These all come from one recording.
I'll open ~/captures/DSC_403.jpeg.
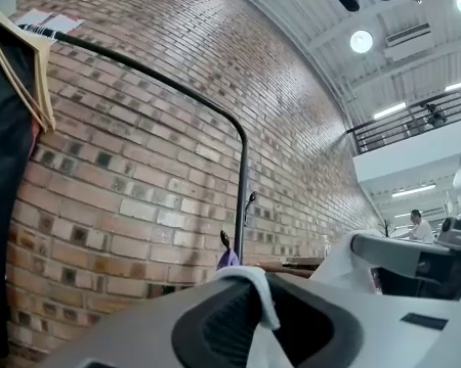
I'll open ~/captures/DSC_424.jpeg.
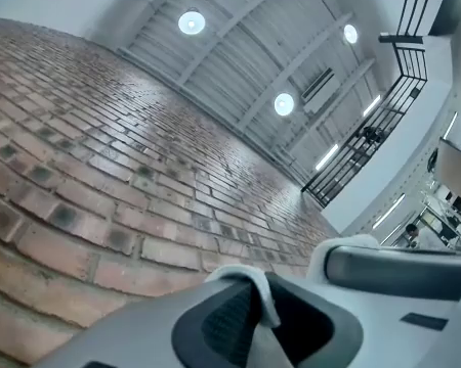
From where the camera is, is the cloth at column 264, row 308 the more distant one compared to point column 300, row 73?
No.
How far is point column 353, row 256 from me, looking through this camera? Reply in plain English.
Point column 353, row 256 sits about 2.2 inches away.
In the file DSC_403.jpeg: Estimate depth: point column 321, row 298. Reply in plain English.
About 2.2 inches from the camera.
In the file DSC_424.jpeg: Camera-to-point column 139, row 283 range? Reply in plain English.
Estimated at 7.8 inches.
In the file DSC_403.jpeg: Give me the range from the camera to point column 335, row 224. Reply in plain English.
Somewhere near 51.6 inches.
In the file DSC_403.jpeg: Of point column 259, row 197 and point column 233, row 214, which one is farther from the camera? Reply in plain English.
Point column 259, row 197, I'd say.
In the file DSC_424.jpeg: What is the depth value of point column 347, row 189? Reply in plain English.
Approximately 97.1 inches.
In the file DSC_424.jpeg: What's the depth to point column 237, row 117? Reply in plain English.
Roughly 159.2 inches.
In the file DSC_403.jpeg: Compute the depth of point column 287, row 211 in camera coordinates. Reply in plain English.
Roughly 35.0 inches.
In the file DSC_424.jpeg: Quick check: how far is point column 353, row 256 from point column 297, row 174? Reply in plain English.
I get 222.6 inches.
